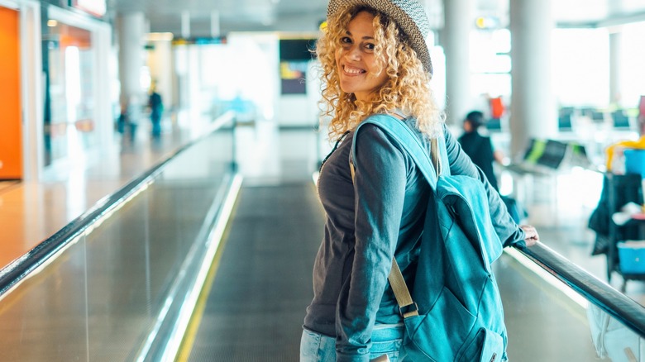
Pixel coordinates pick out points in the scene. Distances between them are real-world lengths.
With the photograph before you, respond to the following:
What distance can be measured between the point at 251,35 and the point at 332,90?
106 ft

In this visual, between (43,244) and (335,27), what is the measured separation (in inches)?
53.0

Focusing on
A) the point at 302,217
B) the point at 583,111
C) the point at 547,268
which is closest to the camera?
the point at 547,268

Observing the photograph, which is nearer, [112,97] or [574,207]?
[574,207]

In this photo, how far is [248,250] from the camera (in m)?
8.91

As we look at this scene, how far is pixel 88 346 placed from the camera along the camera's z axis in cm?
324

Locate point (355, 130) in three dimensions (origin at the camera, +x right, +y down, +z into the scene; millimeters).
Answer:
(69, -105, 1613)

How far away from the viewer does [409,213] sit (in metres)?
1.75

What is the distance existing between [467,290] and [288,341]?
418cm

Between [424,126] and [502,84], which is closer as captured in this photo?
[424,126]

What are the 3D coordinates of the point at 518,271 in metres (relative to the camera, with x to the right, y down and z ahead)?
(0.90, 0.42, 3.61)

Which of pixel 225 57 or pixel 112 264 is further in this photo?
pixel 225 57

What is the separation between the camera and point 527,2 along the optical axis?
13.1 m

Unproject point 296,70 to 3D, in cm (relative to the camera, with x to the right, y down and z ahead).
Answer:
(-99, -420, 2984)

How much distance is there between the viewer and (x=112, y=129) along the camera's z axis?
16.4 m

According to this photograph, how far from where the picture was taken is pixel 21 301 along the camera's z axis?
94.0 inches

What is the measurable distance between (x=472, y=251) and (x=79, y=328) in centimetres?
200

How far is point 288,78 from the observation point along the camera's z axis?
29750 millimetres

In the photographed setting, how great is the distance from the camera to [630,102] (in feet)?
107

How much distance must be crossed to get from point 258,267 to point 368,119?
6578 mm

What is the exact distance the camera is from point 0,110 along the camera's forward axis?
446 inches

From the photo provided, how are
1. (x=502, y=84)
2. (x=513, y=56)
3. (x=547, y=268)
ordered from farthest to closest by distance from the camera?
(x=502, y=84) > (x=513, y=56) > (x=547, y=268)

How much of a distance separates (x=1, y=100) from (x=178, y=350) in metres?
7.19
